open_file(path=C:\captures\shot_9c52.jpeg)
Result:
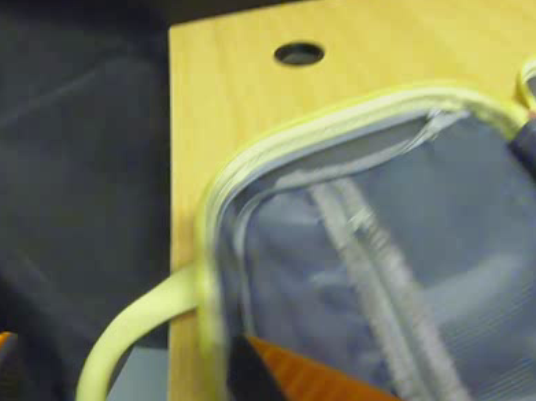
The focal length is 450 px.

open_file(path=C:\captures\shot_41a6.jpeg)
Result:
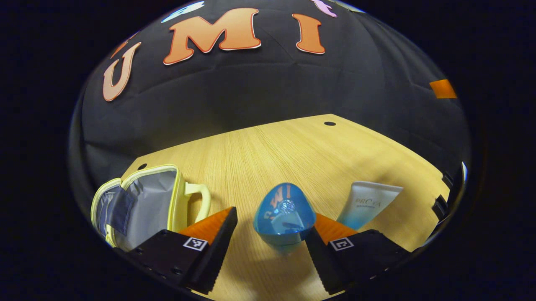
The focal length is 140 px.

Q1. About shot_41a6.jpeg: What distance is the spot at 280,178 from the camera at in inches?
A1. 11.6 in

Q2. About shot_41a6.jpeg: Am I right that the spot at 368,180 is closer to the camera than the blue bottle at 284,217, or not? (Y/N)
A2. N

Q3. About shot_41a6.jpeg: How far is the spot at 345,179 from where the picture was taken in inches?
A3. 10.0 in

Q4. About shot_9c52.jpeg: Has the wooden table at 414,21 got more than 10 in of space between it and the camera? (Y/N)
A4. Y

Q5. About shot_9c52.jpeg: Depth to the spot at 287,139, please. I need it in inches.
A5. 10.6 in

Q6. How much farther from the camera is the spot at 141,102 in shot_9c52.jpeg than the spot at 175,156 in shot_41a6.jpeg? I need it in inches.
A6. 6.1 in

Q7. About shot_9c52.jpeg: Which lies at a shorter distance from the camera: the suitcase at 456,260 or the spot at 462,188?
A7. the suitcase at 456,260

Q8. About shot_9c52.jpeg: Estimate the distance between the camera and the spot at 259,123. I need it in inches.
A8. 15.5 in

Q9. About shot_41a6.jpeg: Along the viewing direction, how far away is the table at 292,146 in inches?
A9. 16.2 in

